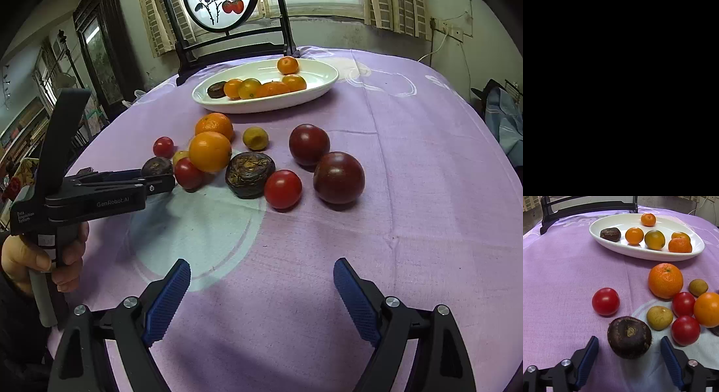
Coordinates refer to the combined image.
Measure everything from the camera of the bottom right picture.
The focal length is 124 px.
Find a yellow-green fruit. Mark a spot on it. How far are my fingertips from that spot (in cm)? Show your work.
Where the fingertips would meet: at (628, 340), depth ≈ 13.1 cm
Yellow-green fruit: at (659, 318), depth ≈ 11.9 cm
Ahead = object depth - fingertip depth = 11.9 - 13.1 = -1.2 cm
Right of the fingertips ≈ 3.0 cm
Down from the fingertips ≈ -2.5 cm
Total distance = √(ahead² + right² + down²) = √((-1.2)² + 3.0² + (-2.5)²) = 4.1 cm
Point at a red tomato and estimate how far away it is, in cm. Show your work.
Location: (605, 301)
Edge pixels: (598, 290), (614, 313)
Size in the image = √((614 - 598)² + (313 - 290)²) = 28 px
Actual size ≈ 3.0 cm
Depth = focal length × actual size / size in the image = 124 × 3.0 / 28 = 13.3 cm
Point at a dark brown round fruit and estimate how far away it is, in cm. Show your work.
Location: (629, 337)
Edge pixels: (607, 329), (649, 346)
Size in the image = √((649 - 607)² + (346 - 329)²) = 45 px
Actual size ≈ 4.2 cm
Depth = focal length × actual size / size in the image = 124 × 4.2 / 45 = 11.6 cm
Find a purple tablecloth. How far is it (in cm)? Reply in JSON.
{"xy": [550, 288], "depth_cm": 15.8}
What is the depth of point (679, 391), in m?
0.10
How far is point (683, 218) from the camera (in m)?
0.39
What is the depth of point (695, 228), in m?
0.33
